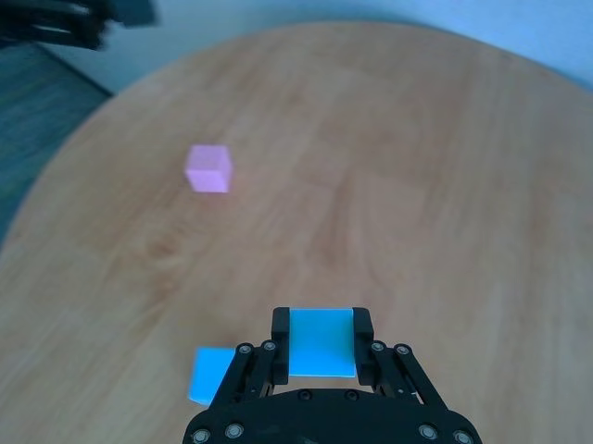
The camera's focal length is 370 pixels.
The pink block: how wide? 4.2 cm
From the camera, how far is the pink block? 31.1 cm
